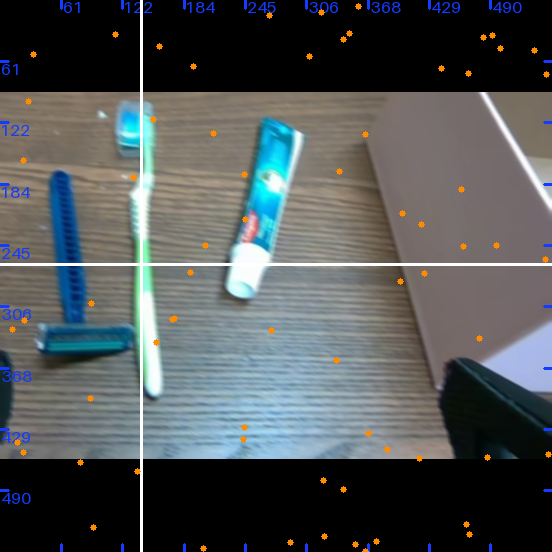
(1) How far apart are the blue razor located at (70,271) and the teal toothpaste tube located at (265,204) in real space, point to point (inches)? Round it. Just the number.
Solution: 4
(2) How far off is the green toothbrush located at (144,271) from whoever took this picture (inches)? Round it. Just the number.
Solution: 9
